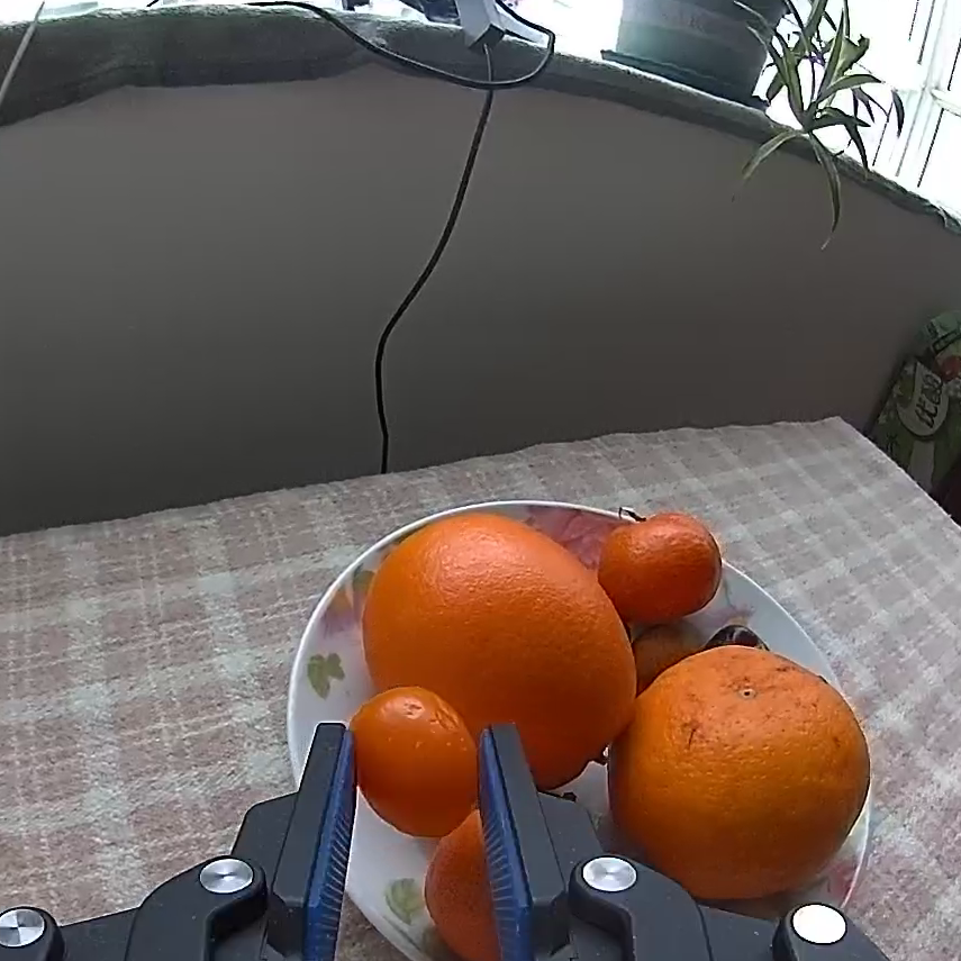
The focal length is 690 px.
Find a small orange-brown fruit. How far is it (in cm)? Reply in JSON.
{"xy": [415, 751], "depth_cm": 11.8}
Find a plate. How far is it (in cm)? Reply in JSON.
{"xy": [327, 685], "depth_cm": 18.3}
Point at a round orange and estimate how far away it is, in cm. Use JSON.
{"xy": [740, 761], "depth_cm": 14.1}
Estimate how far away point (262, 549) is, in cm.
25.9
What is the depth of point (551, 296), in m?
0.42
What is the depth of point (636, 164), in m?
0.38
